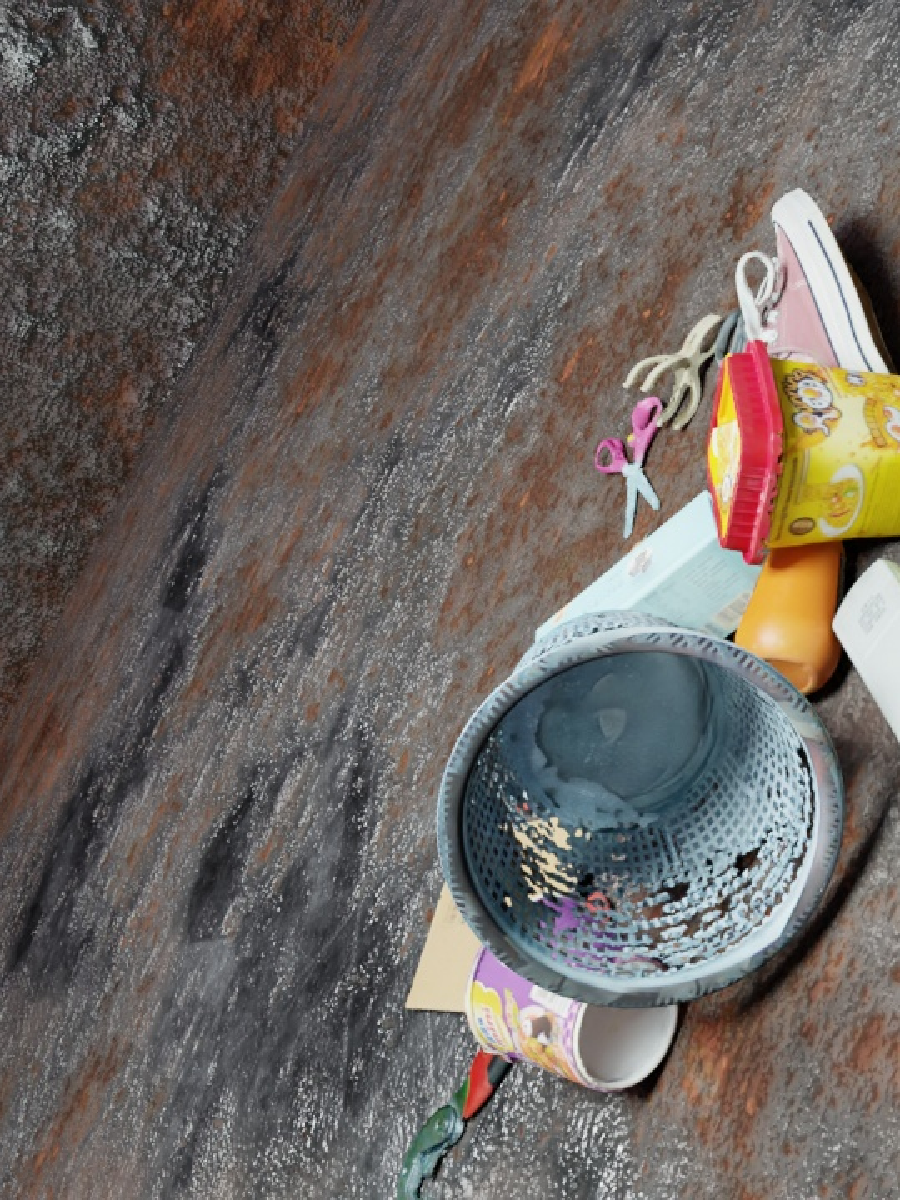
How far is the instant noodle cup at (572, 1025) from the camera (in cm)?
95.5
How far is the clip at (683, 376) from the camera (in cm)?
124.2
